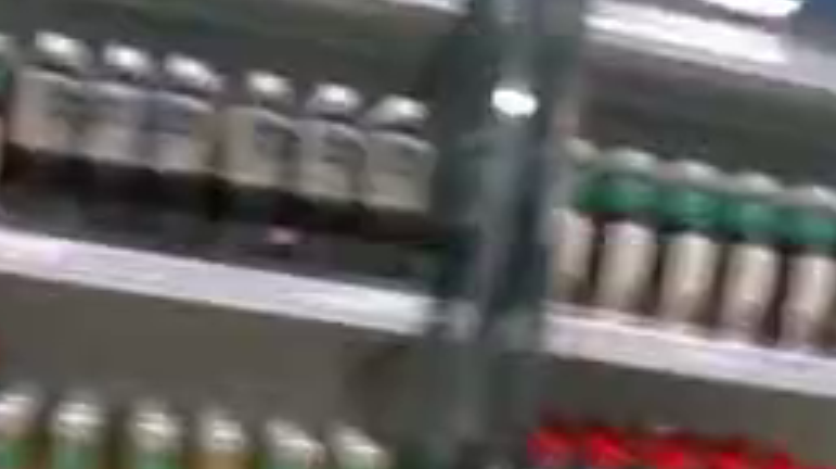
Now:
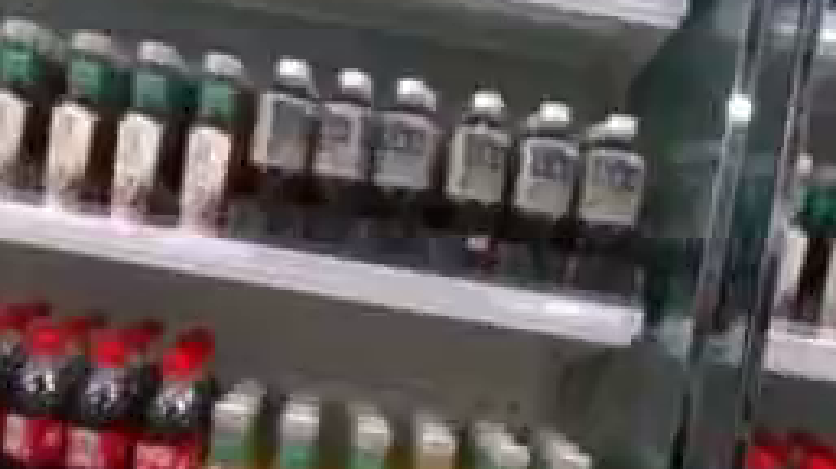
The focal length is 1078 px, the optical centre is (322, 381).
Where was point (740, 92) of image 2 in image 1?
[521, 78]
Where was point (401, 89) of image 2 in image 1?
[174, 68]
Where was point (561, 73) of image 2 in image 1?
[339, 55]
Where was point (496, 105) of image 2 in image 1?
[273, 87]
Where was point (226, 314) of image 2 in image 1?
[1, 310]
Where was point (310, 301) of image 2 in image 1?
[93, 294]
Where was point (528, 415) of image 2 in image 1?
[318, 407]
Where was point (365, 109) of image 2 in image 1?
[137, 88]
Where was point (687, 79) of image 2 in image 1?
[467, 64]
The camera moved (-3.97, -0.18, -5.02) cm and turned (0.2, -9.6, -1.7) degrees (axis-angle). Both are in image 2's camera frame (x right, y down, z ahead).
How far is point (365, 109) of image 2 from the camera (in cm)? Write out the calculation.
Match in image 1: (137, 88)
Lens distortion: small
Corrected for the turn = (137, 88) rotated by (-0.2, 9.6, 1.7) degrees = (328, 93)
Parallax in x = 328 − 365 = -37 px
Pixels from centre = 328 − 322 = 6 px
Depth = (focal length × move right − pixels from centre × move ahead) / parallax = (1078 × (-3.97) − 6 × (-5.02)) / (-37) = (-4279.66 − (-30.12)) / (-37) = -4249.54 / (-37) = 114.9 cm
